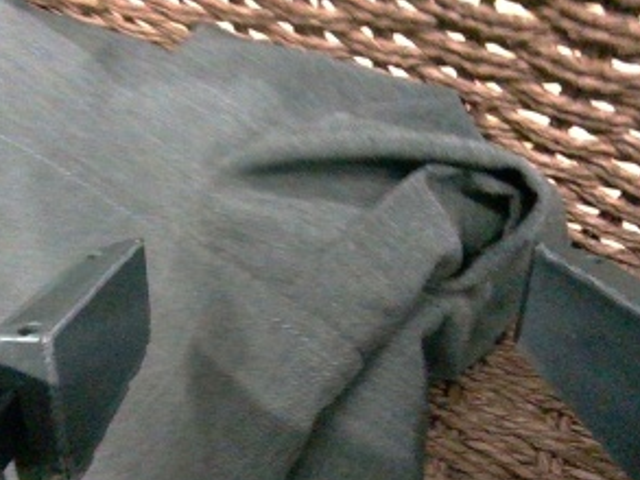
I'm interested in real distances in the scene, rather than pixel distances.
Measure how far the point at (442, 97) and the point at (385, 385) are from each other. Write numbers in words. eight centimetres
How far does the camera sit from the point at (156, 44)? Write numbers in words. seventeen centimetres
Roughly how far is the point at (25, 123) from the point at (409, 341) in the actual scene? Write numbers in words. fifteen centimetres
